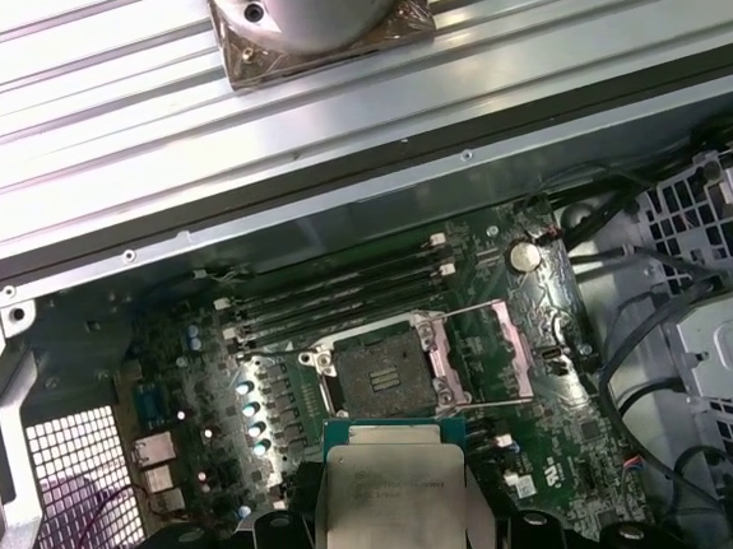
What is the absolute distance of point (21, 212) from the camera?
1.219ft

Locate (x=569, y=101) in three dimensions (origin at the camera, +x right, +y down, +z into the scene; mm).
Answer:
(80, -68, 200)

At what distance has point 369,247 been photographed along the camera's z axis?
13.55 inches

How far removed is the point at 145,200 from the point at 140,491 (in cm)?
20.1

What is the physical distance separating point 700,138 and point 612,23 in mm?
132

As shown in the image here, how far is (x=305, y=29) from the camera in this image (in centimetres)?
35.2

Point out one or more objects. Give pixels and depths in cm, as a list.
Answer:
- cpu cover (516, 350): 32.7 cm

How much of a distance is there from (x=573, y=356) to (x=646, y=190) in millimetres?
123

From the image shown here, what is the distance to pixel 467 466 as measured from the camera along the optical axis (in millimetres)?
152

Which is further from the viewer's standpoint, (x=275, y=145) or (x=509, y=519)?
(x=275, y=145)

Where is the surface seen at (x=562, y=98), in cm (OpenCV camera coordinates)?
(7.7, -6.9, 20.0)

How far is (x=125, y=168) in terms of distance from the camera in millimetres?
376

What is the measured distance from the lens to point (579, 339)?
1.105ft

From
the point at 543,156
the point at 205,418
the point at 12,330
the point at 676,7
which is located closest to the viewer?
the point at 12,330

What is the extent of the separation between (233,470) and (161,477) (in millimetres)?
47

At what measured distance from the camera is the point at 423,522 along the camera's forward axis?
15.2 centimetres

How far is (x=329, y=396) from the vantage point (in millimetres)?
332

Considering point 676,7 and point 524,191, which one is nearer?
point 524,191
